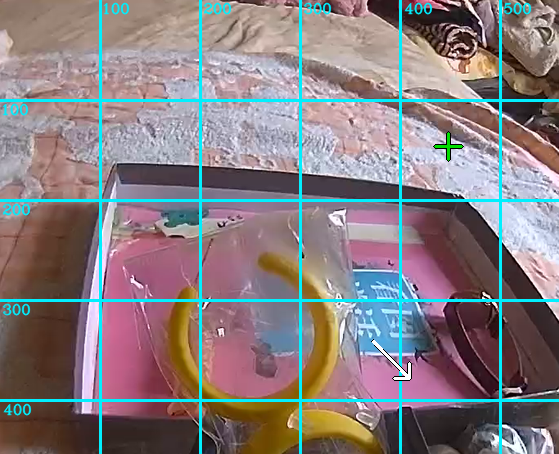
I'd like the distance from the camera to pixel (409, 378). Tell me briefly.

The range from the camera to pixel (409, 378) is 0.292 m.

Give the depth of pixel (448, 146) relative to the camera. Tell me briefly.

The range from the camera to pixel (448, 146) is 0.668 m.

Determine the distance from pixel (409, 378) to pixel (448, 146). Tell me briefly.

Measured in 3D, the distance from pixel (409, 378) to pixel (448, 146) is 0.455 m.

